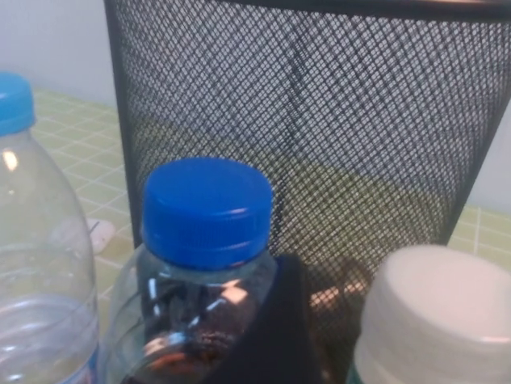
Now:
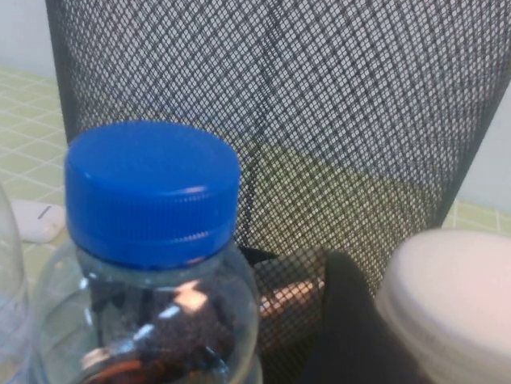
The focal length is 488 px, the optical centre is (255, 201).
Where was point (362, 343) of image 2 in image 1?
on the gripper
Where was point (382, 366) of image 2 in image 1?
on the gripper
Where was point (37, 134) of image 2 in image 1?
[84, 155]
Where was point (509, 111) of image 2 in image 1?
out of view
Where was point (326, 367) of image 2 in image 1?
on the gripper
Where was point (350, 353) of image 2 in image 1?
on the gripper
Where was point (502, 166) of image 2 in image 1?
out of view
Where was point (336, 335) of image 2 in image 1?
on the gripper
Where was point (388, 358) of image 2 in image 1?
on the gripper
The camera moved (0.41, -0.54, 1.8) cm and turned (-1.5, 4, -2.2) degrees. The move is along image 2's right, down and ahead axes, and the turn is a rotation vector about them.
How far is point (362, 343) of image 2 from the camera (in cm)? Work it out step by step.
Match in image 1: it moves with the camera, so can't triangulate
Estimated depth ~ 7.8 cm
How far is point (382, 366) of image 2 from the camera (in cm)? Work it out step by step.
Match in image 1: it moves with the camera, so can't triangulate
Estimated depth ~ 7.1 cm
